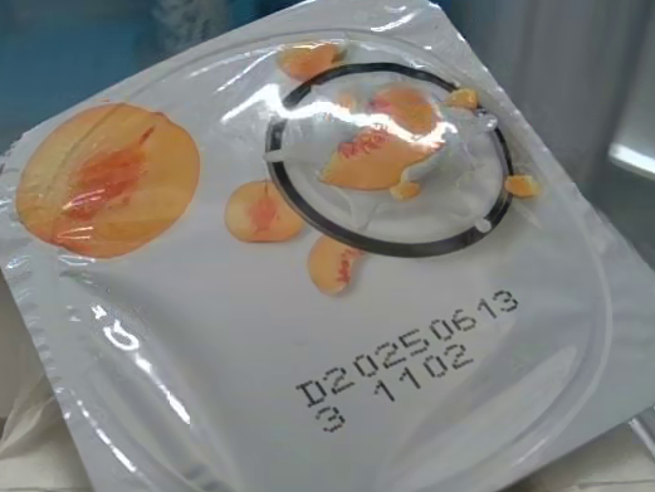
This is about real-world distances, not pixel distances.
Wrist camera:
- Any idea how far point x=502, y=1 is from point x=186, y=24?
- roughly 22.3 centimeters
- Are the camera and point x=627, y=196 separated by more than 90 centimeters?
- nope
- How far away from the viewer does point x=557, y=61 sit?
- roughly 38.3 centimeters
